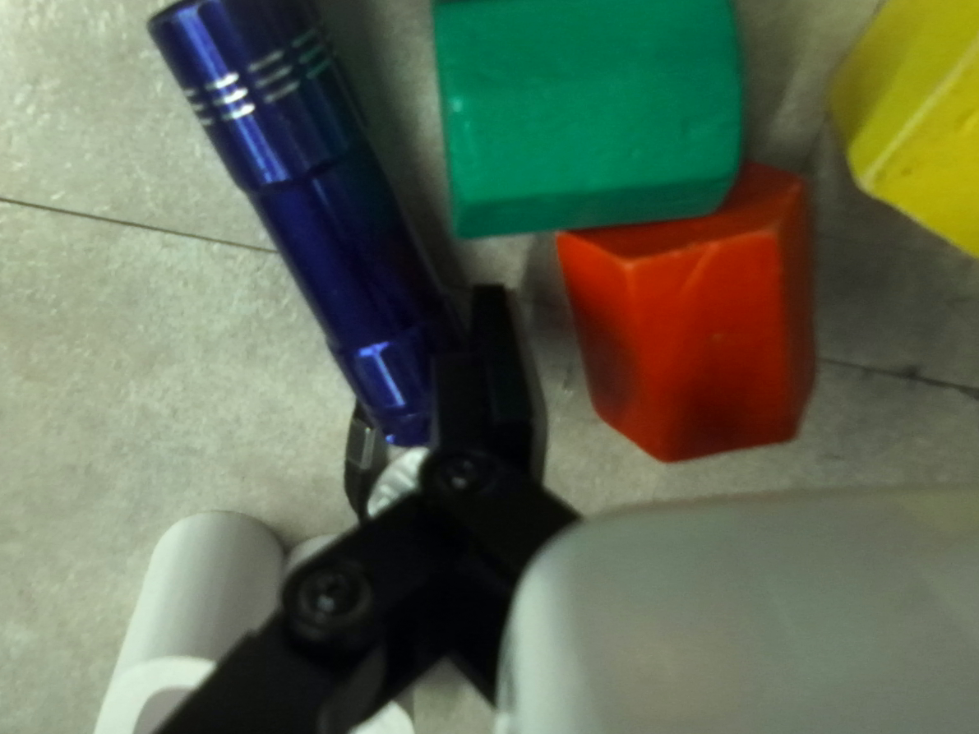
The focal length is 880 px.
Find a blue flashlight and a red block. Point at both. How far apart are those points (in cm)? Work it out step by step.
Blue flashlight: at (314, 210), depth: about 14.2 cm
Red block: at (690, 325), depth: about 13.7 cm
Offset in the image plane: about 6.2 cm
Depth offset = 14.2 - 13.7 = 0.5 cm
Straight-line distance = sqrt(offset in the image plane^2 + depth offset^2) = sqrt(6.2^2 + 0.5^2) = 6.2 cm
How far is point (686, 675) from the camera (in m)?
0.07
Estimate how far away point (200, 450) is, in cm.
19.4
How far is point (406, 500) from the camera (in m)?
0.11
